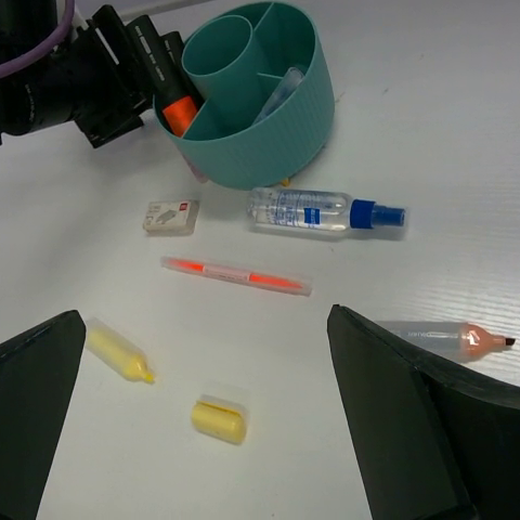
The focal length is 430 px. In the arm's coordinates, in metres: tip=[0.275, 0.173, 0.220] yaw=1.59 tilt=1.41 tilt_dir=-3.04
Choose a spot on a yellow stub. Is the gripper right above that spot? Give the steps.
Yellow stub: at (223, 423)
Where the gripper would land: (337, 412)
Error right in the picture ≈ -0.080 m
Error up in the picture ≈ -0.004 m
Picture right, in the arm's axes = (cos(yaw), sin(yaw)) = (cos(1.59), sin(1.59)) = (-0.019, 1.000)
Picture up, in the arm's axes = (-sin(yaw), cos(yaw)) = (-1.000, -0.019)
Move = error right × picture right + error up × picture up = -0.080 × (-0.019, 1.000) + (-0.004) × (-1.000, -0.019) = (0.006, -0.080) m
Target = tip + move = (0.275, 0.173) + (0.006, -0.080) = (0.281, 0.093) m
Distance to move = √(0.006² + (-0.080)²) = 0.080 m
Lined up (within 0.02 m)? 0.080 ≥ 0.02, so no
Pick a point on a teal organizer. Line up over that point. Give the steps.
Teal organizer: at (255, 64)
Where the gripper would land: (337, 412)
Error right in the picture ≈ -0.002 m
Error up in the picture ≈ 0.238 m
Picture right, in the arm's axes = (cos(yaw), sin(yaw)) = (cos(1.59), sin(1.59)) = (-0.019, 1.000)
Picture up, in the arm's axes = (-sin(yaw), cos(yaw)) = (-1.000, -0.019)
Move = error right × picture right + error up × picture up = -0.002 × (-0.019, 1.000) + 0.238 × (-1.000, -0.019) = (-0.238, -0.007) m
Target = tip + move = (0.275, 0.173) + (-0.238, -0.007) = (0.037, 0.166) m
Distance to move = √((-0.238)² + (-0.007)²) = 0.238 m
Lined up already (within 0.02 m)? 0.238 ≥ 0.02, so no
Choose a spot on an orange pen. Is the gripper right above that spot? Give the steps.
Orange pen: at (284, 284)
Where the gripper would land: (337, 412)
Error right in the picture ≈ -0.028 m
Error up in the picture ≈ 0.103 m
Picture right, in the arm's axes = (cos(yaw), sin(yaw)) = (cos(1.59), sin(1.59)) = (-0.019, 1.000)
Picture up, in the arm's axes = (-sin(yaw), cos(yaw)) = (-1.000, -0.019)
Move = error right × picture right + error up × picture up = -0.028 × (-0.019, 1.000) + 0.103 × (-1.000, -0.019) = (-0.102, -0.030) m
Target = tip + move = (0.275, 0.173) + (-0.102, -0.030) = (0.173, 0.143) m
Distance to move = √((-0.102)² + (-0.030)²) = 0.106 m
Lined up (within 0.02 m)? 0.106 ≥ 0.02, so no
